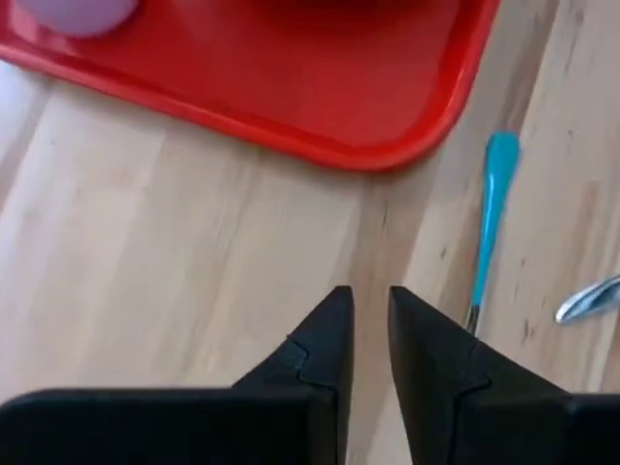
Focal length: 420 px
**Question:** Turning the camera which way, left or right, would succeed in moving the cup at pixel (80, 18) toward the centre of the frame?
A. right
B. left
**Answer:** B. left

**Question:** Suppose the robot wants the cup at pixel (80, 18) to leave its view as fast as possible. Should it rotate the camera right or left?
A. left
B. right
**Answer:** B. right

